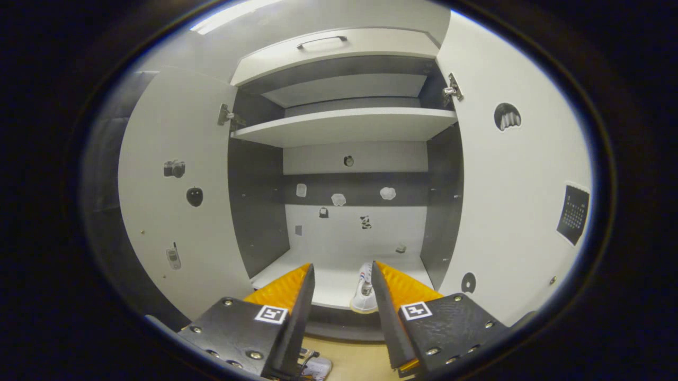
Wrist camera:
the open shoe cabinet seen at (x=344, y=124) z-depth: 341 mm.
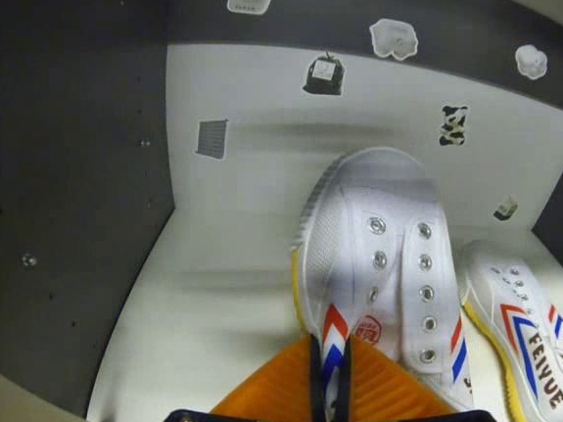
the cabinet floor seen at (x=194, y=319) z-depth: 213 mm.
